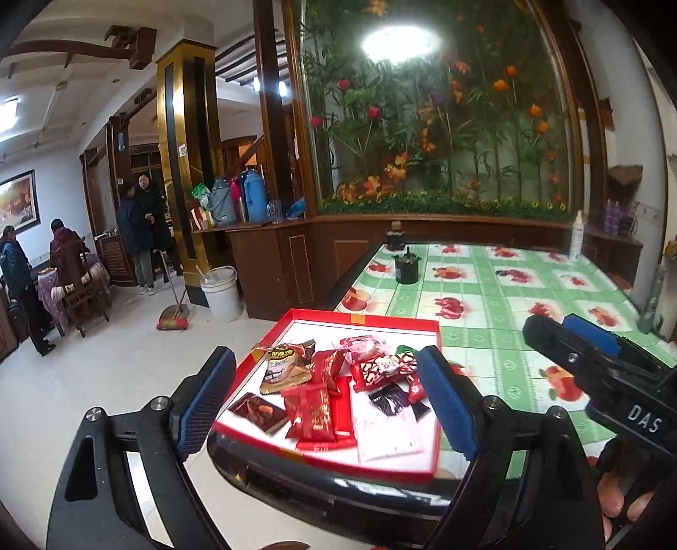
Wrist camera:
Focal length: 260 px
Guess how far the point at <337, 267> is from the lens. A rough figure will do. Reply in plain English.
Measured from the camera, the point at <337, 267> is 1.74 metres away.
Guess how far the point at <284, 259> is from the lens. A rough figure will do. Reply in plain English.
Measured from the camera, the point at <284, 259> is 1.70 metres away.
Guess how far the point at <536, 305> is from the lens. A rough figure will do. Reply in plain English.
Measured from the camera, the point at <536, 305> is 0.42 metres away.
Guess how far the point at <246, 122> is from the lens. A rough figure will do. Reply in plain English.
Measured from the camera, the point at <246, 122> is 4.40 metres away.
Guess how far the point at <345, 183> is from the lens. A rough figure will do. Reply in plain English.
Measured from the camera, the point at <345, 183> is 1.60 metres away.
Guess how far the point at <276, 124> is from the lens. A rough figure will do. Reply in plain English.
Measured from the camera, the point at <276, 124> is 1.56 metres away.
